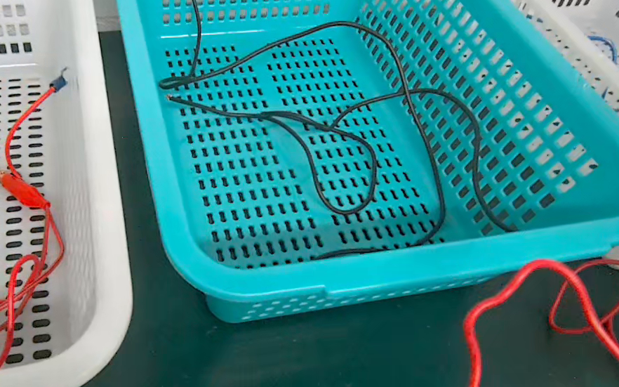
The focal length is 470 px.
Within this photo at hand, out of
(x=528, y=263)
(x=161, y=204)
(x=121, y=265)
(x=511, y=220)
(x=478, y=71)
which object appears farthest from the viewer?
(x=478, y=71)

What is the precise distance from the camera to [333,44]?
502 mm

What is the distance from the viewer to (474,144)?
374mm

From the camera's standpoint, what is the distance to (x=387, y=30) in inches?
18.31

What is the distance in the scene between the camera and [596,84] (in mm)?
359

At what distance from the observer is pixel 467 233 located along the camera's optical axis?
14.97 inches

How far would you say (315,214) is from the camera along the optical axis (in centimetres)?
36.1

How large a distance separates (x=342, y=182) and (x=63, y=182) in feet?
0.692

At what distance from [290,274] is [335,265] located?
0.021m

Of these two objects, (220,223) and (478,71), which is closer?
(220,223)

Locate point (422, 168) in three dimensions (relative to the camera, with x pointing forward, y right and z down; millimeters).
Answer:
(417, 82, -15)

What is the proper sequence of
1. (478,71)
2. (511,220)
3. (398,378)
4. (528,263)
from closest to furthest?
(528,263) → (398,378) → (511,220) → (478,71)

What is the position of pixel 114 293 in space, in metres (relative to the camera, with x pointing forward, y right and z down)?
(0.169, -0.075, 0.036)

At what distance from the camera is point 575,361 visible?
345 millimetres

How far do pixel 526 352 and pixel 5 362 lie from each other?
1.054 ft

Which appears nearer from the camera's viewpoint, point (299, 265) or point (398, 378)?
point (299, 265)

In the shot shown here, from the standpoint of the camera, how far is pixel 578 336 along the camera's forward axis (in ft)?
1.173

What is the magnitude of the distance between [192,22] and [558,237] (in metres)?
0.340

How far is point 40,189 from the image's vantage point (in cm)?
30.5

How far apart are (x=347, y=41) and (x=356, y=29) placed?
0.012 metres

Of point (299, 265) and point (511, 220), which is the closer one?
point (299, 265)

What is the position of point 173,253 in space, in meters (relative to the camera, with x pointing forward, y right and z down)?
(0.188, -0.056, 0.023)

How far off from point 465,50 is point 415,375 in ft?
0.724
